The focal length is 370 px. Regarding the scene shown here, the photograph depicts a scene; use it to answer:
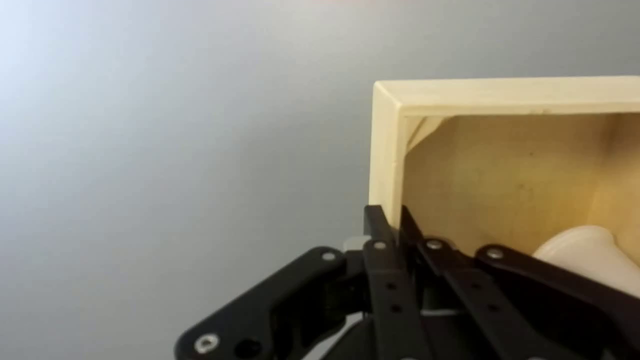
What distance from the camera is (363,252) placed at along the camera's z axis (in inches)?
4.98

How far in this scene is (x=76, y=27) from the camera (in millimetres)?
389

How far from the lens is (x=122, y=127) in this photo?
0.409 meters

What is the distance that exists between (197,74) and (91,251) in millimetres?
251

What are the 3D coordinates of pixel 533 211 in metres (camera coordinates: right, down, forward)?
(0.128, 0.018, 0.222)

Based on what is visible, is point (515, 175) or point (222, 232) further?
point (222, 232)

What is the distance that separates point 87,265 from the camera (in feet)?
1.467

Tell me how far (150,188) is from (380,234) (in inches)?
14.14

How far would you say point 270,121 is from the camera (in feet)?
1.309

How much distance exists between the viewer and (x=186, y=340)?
0.275 feet

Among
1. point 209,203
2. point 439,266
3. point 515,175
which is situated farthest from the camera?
point 209,203

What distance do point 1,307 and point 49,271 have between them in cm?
8.7

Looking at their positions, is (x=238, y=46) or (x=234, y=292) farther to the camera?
(x=234, y=292)

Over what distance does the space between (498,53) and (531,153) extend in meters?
0.193

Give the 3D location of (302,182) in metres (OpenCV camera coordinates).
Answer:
(-0.022, -0.001, 0.403)

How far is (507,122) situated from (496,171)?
0.092 feet

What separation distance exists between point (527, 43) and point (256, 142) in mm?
290

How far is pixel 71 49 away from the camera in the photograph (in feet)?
1.294

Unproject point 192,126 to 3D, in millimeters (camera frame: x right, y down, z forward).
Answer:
(-143, -62, 405)

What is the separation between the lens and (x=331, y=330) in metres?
0.119

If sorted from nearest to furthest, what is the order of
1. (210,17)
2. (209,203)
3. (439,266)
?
(439,266)
(210,17)
(209,203)

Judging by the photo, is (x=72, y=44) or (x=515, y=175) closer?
(x=515, y=175)

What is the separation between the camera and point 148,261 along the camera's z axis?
44.0 cm
